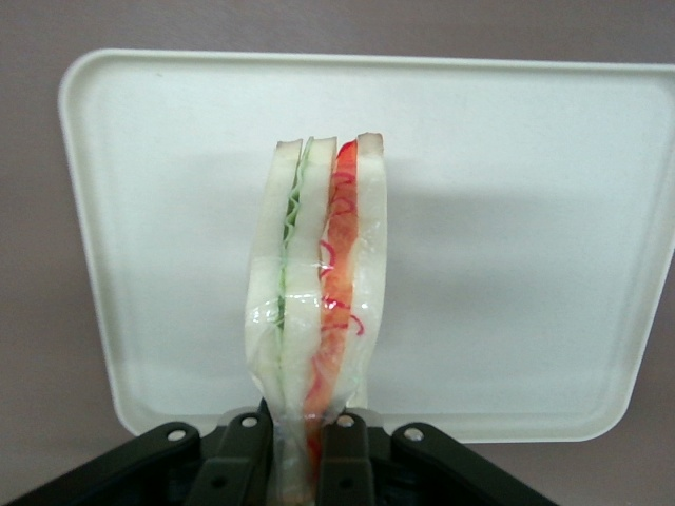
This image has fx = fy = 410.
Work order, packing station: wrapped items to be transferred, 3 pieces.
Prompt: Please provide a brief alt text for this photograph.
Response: A black robotic gripper holds a wrapped sandwich above a pale rectangular tray.

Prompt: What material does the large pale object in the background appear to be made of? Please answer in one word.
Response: Plastic

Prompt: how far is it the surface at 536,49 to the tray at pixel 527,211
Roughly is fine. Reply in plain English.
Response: The straight-line distance between the surface at 536,49 and the tray at pixel 527,211 is 4 in.

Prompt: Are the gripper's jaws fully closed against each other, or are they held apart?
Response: The jaws are held apart, with an item between them.

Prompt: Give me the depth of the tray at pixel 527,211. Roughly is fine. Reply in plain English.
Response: The tray at pixel 527,211 has a depth from the camera of 10 in.

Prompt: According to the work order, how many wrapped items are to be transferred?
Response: 3 pieces

